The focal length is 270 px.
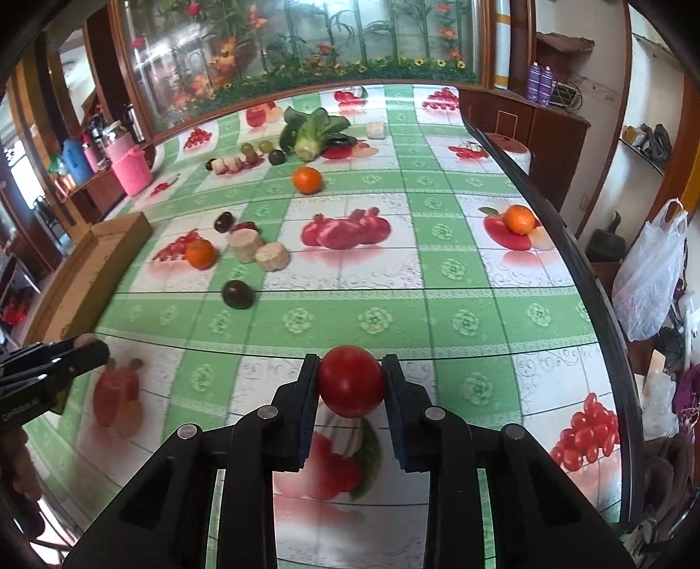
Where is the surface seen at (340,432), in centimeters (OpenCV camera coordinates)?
(-0.5, 8.4, 14.5)

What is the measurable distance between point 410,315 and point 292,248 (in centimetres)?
12.7

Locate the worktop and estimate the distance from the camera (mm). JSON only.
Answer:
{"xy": [393, 315], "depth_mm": 194}

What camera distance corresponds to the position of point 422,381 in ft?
0.53

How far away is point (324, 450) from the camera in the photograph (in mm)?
140

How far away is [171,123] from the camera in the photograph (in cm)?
102.7

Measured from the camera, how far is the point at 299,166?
0.36 m

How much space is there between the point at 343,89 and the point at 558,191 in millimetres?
1409

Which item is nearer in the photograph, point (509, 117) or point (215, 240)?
point (215, 240)

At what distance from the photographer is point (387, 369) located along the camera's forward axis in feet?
0.35

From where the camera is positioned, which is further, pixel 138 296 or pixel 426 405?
pixel 138 296

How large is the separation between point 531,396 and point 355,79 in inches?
52.20

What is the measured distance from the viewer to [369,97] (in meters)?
0.44

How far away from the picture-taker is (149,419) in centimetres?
15.3

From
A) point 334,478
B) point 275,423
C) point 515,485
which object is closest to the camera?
point 515,485

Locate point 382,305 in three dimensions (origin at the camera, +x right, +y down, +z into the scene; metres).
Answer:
(0.026, 0.010, 0.201)

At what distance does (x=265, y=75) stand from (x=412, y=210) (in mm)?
1271

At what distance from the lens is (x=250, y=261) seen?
0.801 feet
